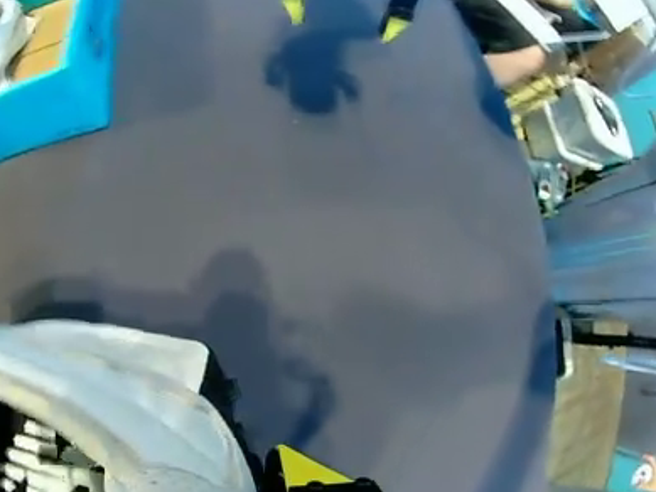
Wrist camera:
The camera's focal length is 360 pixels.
Compute the depth of the surface at column 71, row 144 in camera coordinates.
[A] 0.591 m
[B] 0.936 m
[C] 0.373 m
[D] 0.236 m
C

Depth reading at the surface at column 255, row 251?
[A] 0.219 m
[B] 0.403 m
B

Between the surface at column 149, row 253 and the surface at column 498, row 248, which is nearer the lens?
[A] the surface at column 498, row 248
[B] the surface at column 149, row 253
B

Please tell me the depth of the surface at column 262, row 358 as seen from the camera.
[A] 0.381 m
[B] 0.831 m
[C] 0.080 m
[D] 0.175 m
A

Find the distance between the surface at column 510, row 287 and the camera.
[A] 0.238 m
[B] 0.699 m
[C] 0.488 m
[D] 0.340 m
C

If you measured straight from the surface at column 262, row 358 to the surface at column 71, row 144 with a ruler, what would you get?
[A] 0.065 m
[B] 0.117 m
[C] 0.210 m
[D] 0.378 m
D

Depth estimate for the surface at column 61, row 224, please.
[A] 0.351 m
[B] 0.060 m
[C] 0.107 m
[D] 0.194 m
A

